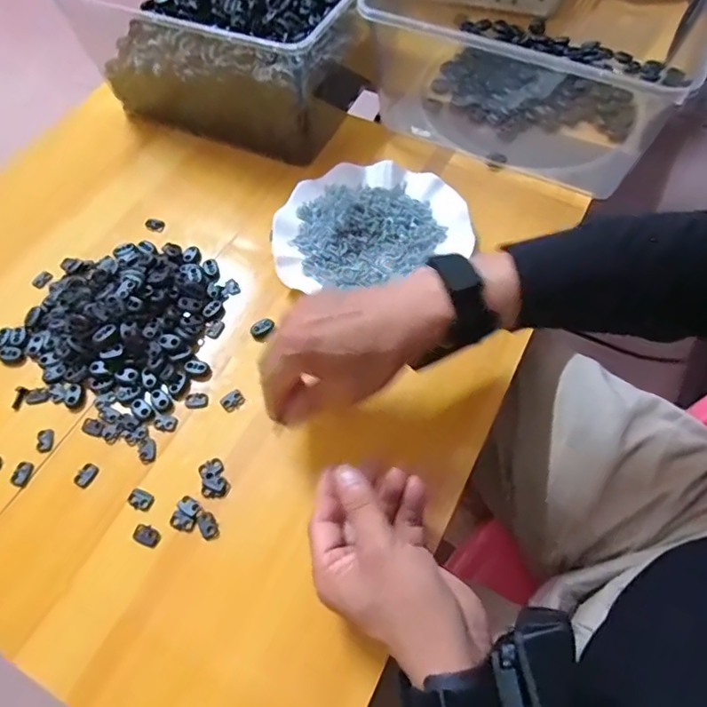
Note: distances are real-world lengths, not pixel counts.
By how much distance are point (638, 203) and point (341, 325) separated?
1.473 m

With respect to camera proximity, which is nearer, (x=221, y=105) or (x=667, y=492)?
(x=667, y=492)

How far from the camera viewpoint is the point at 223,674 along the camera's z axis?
1.120 ft

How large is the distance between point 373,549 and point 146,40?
58.3 cm

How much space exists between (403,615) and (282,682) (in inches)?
4.38

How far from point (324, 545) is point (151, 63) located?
1.709ft

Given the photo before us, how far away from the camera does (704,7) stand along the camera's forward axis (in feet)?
2.005

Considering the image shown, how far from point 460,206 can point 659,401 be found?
10.27 inches

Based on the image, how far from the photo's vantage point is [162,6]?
62.0 cm

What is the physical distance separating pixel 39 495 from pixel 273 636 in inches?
8.25

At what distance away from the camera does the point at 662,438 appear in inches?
18.96

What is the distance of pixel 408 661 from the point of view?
0.288m

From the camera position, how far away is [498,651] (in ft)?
0.959

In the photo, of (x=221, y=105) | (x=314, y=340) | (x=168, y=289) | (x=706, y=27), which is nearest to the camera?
(x=314, y=340)

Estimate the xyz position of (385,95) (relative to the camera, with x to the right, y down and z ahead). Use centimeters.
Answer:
(4.0, -32.4, 67.7)

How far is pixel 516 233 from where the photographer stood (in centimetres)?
57.5

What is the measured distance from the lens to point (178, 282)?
1.606 feet

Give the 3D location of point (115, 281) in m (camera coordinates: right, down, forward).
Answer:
(-0.214, -0.065, 0.484)

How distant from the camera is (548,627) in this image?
286 mm

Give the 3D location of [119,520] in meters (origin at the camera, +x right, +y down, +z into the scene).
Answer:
(-0.173, 0.124, 0.398)

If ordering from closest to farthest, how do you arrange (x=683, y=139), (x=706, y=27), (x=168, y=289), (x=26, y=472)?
(x=26, y=472), (x=168, y=289), (x=706, y=27), (x=683, y=139)

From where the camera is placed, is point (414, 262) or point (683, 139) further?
point (683, 139)
